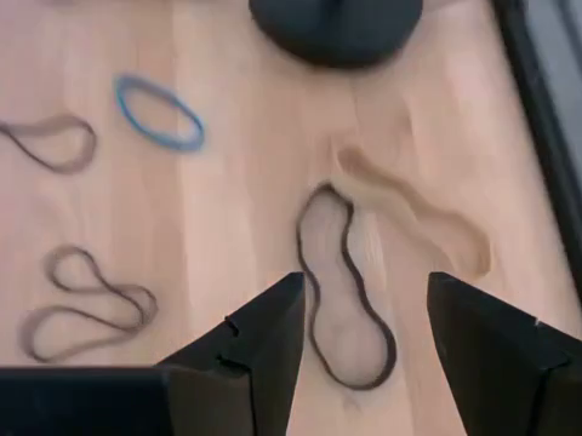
### Taking 4.9 inches as the threshold, is the surface at (159, 339) beyond it from the camera? Answer yes or no.
yes

### How far would I have to move to get from the surface at (243, 298) to the surface at (412, 265) in a straight line? No need to be exact. Write numbers in words.
five inches

### What depth would a depth sensor at the camera report for the surface at (110, 343)? No need to be exact. Write numbers in words.
ten inches

### Given the surface at (243, 298) and the surface at (441, 38), return the one farther from the camera.
the surface at (441, 38)

### What's the depth of the surface at (412, 265) in this frame? No need to be exact. Write numbers in words.
eleven inches

